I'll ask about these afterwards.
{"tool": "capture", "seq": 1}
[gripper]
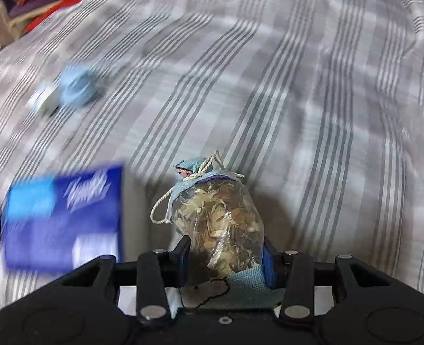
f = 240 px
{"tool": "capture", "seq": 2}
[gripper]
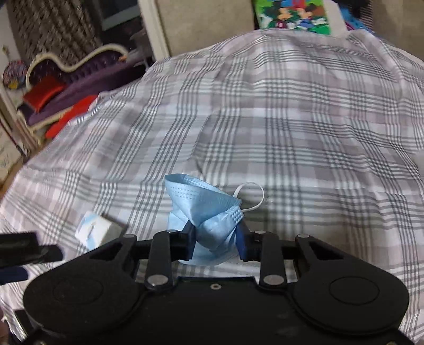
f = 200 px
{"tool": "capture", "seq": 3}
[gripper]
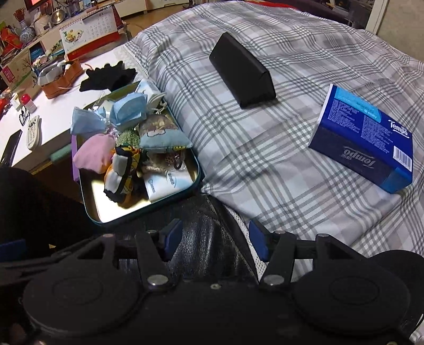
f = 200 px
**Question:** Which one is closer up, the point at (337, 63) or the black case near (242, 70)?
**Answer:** The black case near (242, 70) is closest.

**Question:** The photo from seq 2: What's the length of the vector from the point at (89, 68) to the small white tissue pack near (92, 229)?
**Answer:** Roughly 1860 millimeters.

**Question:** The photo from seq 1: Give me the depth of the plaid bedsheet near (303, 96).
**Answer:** Its depth is about 301 millimeters.

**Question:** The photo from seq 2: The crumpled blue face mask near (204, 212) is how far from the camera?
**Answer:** Estimated at 126 millimeters.

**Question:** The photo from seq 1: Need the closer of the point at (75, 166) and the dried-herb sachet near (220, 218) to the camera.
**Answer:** That would be the dried-herb sachet near (220, 218).

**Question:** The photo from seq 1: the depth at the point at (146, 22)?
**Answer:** 442 millimeters or so.

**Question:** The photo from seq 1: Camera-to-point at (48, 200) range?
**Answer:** The point at (48, 200) sits about 184 millimeters away.

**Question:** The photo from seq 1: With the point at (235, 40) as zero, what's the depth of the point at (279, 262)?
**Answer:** Just about -284 millimeters.

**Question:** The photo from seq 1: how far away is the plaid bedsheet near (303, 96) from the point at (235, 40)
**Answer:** The distance is about 171 millimeters.

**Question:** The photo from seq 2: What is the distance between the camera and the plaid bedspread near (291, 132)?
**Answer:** About 323 millimeters.

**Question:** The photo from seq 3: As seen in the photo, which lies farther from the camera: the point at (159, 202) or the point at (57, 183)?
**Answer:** The point at (57, 183) is deeper.

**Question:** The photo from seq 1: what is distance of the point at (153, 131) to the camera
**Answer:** The point at (153, 131) sits about 278 millimeters away.

